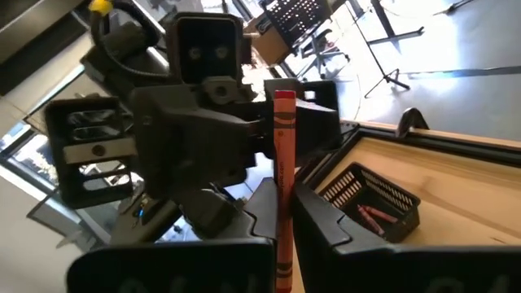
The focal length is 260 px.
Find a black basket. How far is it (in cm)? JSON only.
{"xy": [359, 188], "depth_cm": 48.8}
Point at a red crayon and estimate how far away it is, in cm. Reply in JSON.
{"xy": [285, 102], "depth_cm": 9.7}
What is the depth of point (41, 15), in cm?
243.9
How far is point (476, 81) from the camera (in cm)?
175.7
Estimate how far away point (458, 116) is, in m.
1.638
